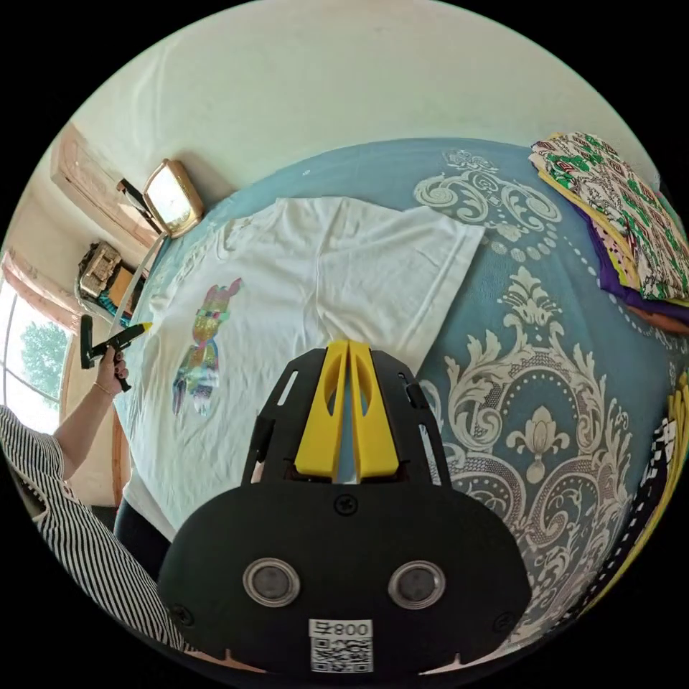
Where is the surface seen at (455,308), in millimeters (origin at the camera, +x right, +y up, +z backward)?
(111, 43, -188)

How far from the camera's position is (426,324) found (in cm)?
19.2

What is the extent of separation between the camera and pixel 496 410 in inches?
5.64

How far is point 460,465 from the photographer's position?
0.460 feet

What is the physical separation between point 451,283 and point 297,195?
0.436 meters

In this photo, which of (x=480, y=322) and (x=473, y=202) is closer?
(x=480, y=322)

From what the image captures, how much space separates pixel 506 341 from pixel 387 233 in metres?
0.212

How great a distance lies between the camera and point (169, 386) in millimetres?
331

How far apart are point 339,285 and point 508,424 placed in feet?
0.798

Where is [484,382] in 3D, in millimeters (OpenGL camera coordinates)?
(122, -29, -155)

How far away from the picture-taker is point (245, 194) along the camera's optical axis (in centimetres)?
58.1

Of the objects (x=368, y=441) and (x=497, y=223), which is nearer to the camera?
(x=368, y=441)

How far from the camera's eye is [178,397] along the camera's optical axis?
30.5 centimetres

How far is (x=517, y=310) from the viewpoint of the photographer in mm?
162

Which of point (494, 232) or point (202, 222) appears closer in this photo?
point (494, 232)

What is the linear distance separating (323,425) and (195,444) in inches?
12.61

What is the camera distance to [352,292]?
24.2 centimetres

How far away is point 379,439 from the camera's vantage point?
0.221 feet

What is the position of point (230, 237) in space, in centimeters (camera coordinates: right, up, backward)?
(-32.7, 31.2, -45.0)

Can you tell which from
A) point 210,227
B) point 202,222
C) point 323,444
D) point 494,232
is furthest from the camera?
point 202,222

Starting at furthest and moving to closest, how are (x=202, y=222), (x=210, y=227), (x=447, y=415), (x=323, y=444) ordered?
(x=202, y=222) > (x=210, y=227) > (x=447, y=415) > (x=323, y=444)

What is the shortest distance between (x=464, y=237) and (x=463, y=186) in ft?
0.506

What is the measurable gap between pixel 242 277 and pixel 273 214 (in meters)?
0.186
